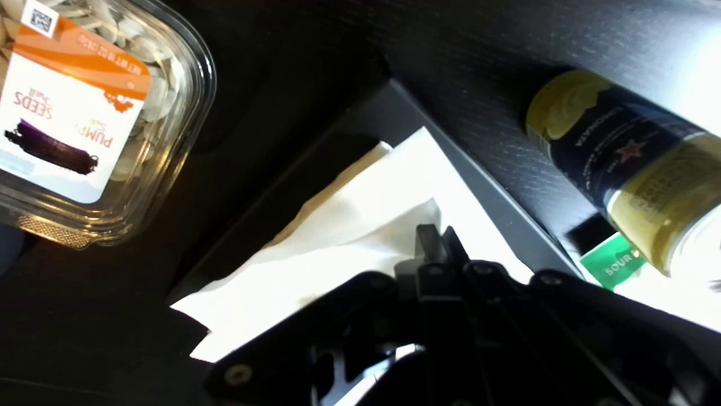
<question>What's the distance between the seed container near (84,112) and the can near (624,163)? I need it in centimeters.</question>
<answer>Just about 24.7 cm.</answer>
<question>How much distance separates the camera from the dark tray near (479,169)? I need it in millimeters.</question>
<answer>256 mm.</answer>
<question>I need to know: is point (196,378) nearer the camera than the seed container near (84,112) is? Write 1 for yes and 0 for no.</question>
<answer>0</answer>
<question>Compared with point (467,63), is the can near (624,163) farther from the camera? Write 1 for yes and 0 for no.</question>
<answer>0</answer>
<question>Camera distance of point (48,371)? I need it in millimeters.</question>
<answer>It's roughly 395 mm from the lens.</answer>
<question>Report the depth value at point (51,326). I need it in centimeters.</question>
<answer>36.2 cm or so.</answer>
